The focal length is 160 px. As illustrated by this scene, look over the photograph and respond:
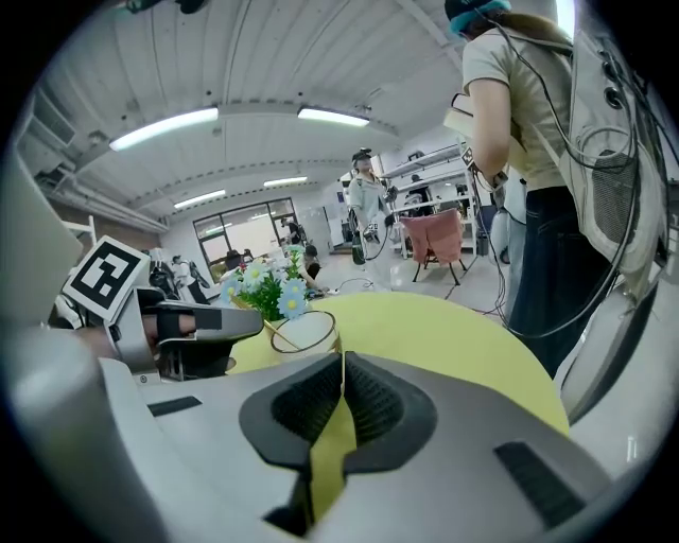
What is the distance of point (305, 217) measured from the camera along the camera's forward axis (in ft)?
18.220

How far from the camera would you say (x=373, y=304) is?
0.404 meters

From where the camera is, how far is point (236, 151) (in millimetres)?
2457

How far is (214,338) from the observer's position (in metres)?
0.103

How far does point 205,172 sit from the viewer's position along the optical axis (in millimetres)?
2637

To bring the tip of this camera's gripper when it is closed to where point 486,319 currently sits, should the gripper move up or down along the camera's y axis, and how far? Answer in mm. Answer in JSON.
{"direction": "down", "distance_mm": 34}

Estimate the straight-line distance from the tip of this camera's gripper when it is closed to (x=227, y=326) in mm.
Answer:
93

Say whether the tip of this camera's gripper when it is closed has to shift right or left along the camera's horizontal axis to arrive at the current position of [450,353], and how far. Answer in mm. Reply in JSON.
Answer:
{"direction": "right", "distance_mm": 174}

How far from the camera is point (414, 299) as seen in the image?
378 millimetres

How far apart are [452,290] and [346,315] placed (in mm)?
1720

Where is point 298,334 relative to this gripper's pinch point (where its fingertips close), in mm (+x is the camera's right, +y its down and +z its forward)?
(-50, 26, 90)

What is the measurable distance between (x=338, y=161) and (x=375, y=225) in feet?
14.293

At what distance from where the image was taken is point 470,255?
7.745 feet

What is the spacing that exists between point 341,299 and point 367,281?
2.256 metres

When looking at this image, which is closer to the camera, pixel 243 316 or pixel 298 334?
pixel 243 316

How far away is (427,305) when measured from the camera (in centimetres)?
34.0

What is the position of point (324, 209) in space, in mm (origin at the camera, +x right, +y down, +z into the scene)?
(-694, -2412, 5789)

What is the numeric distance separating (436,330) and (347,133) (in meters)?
4.289

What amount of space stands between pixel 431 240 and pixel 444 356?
1687mm

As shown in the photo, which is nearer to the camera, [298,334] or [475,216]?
[298,334]

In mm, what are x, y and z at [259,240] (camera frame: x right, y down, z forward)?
(-3009, -1203, 5378)

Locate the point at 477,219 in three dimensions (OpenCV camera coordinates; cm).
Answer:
(237.4, -95.6, 224.8)

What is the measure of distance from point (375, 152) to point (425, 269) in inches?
150.55

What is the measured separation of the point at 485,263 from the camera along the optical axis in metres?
1.910

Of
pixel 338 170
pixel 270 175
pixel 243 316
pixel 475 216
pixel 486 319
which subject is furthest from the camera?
pixel 338 170

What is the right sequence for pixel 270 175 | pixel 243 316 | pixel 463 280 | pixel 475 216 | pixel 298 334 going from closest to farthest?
1. pixel 243 316
2. pixel 298 334
3. pixel 463 280
4. pixel 475 216
5. pixel 270 175

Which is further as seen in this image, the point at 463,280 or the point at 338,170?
the point at 338,170
